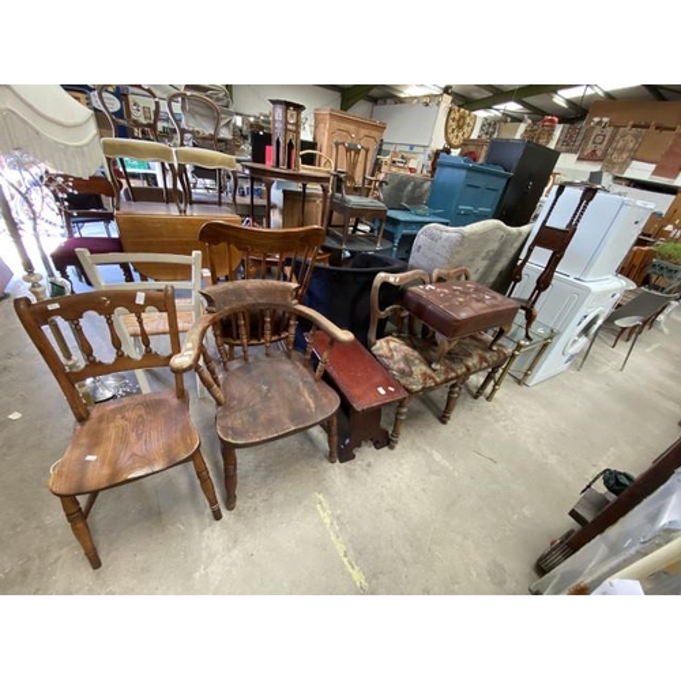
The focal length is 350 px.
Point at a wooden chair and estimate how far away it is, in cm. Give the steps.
Position in the image: (113, 421)
Endpoints: (91, 293), (100, 565)
Apparent span = √((100 − 91)² + (565 − 293)²) = 272 px
True span ≈ 74.6 cm
Depth = focal length × true span ÷ apparent span = 350 × 74.6 ÷ 272 = 96.0 cm
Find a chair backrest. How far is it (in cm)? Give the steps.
Position in the image: (258, 328)
Endpoints: (173, 360), (349, 331)
Apparent span = √((349 − 173)² + (360 − 331)²) = 178 px
True span ≈ 62.5 cm
Depth = focal length × true span ÷ apparent span = 350 × 62.5 ÷ 178 = 122.9 cm
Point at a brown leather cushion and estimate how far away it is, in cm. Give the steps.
Position in the image: (459, 307)
Endpoints: (402, 303), (516, 312)
Apparent span = √((516 − 402)² + (312 − 303)²) = 114 px
True span ≈ 43.5 cm
Depth = focal length × true span ÷ apparent span = 350 × 43.5 ÷ 114 = 133.6 cm
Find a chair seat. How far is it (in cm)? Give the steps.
Position in the image: (125, 443)
Endpoints: (49, 480), (188, 413)
Apparent span = √((188 − 49)² + (480 − 413)²) = 154 px
True span ≈ 42.1 cm
Depth = focal length × true span ÷ apparent span = 350 × 42.1 ÷ 154 = 95.7 cm
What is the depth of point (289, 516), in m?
1.176
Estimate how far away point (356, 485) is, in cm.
129.9
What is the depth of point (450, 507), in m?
1.284
